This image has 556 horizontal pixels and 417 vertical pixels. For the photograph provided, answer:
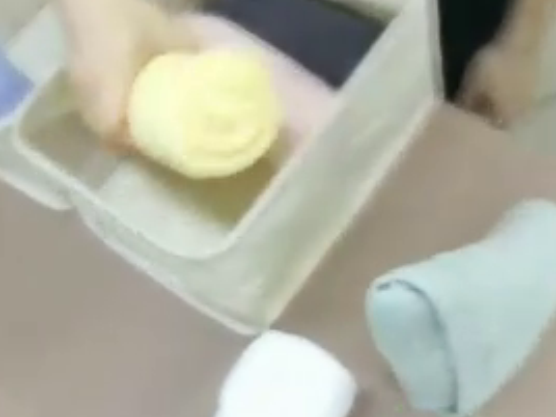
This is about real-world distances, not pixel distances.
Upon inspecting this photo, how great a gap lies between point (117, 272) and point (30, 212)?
11.7cm

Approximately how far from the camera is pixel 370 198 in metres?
0.623

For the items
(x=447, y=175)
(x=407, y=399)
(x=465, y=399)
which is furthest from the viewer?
(x=447, y=175)

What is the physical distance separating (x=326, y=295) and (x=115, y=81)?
0.231 meters

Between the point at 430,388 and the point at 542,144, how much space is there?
1.257 meters

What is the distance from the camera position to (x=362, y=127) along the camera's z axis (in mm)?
545

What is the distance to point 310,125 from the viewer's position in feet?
1.863

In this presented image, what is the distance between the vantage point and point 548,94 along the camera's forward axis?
5.451 ft

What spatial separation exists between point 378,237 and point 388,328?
0.215m

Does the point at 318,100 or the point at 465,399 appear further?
the point at 318,100

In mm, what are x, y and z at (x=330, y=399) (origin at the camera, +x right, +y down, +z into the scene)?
(36, 127, 493)

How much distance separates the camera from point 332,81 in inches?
23.74

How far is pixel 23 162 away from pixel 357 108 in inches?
11.05

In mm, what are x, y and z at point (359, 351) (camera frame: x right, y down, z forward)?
(63, 109, 567)

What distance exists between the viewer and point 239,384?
0.496m

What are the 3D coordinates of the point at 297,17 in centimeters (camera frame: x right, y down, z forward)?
(1.8, -16.1, 62.5)

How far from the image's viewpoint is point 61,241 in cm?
65.9

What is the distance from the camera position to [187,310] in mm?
608

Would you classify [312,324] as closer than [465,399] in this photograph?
No

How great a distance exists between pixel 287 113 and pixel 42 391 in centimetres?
30.5

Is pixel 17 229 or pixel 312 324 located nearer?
pixel 312 324

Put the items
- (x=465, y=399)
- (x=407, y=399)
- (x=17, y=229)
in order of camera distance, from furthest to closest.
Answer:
(x=17, y=229) → (x=407, y=399) → (x=465, y=399)

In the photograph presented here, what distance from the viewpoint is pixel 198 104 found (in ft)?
1.633
